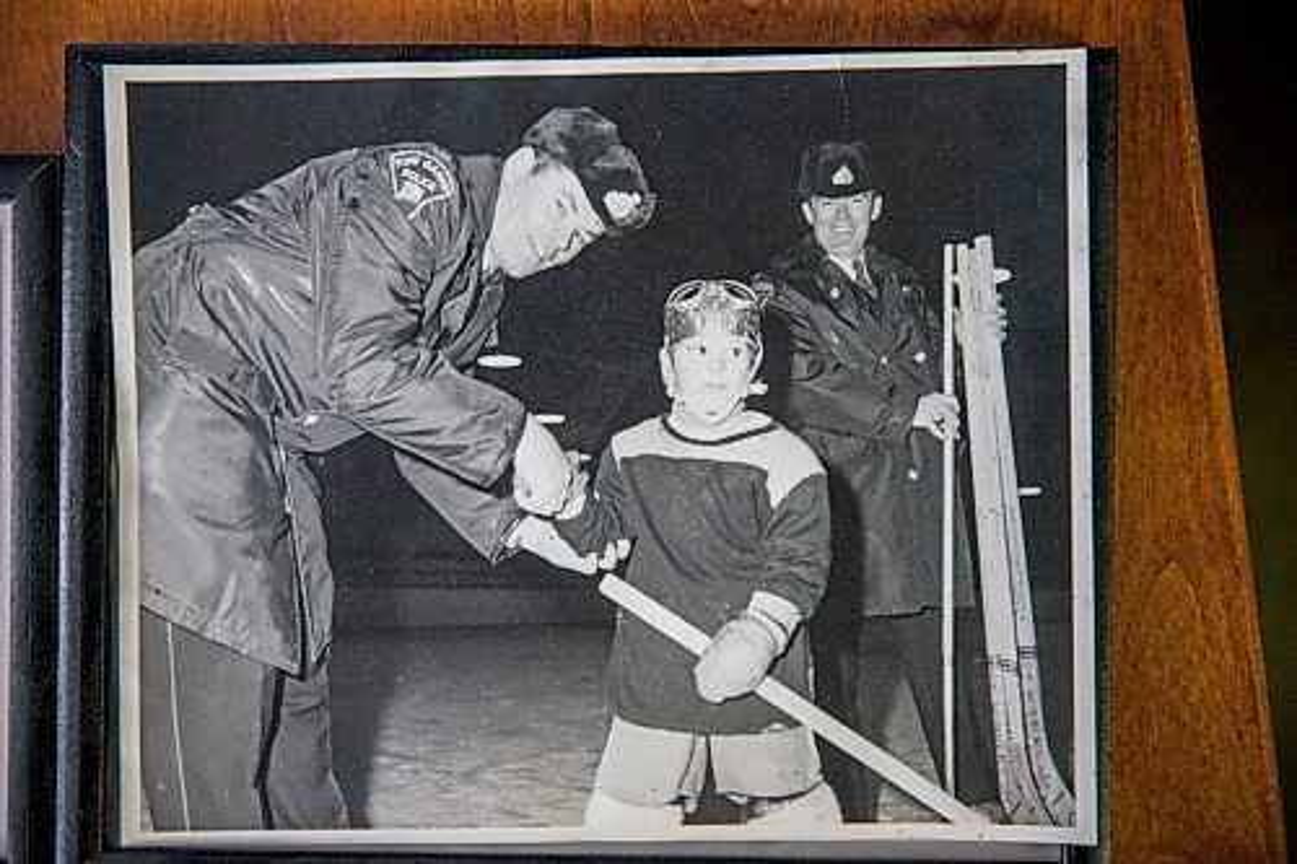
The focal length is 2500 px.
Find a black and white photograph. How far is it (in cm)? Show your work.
Pixel: (603, 452)
Edge pixels: (112, 429), (1093, 468)
Size in the image = √((1093 - 112)² + (468 - 429)²) = 982 px
True size ≈ 25.4 cm
Depth = focal length × true size / size in the image = 2500 × 25.4 / 982 = 64.7 cm
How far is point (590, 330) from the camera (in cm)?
64.9
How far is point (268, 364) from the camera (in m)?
0.648
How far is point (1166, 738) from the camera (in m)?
0.653
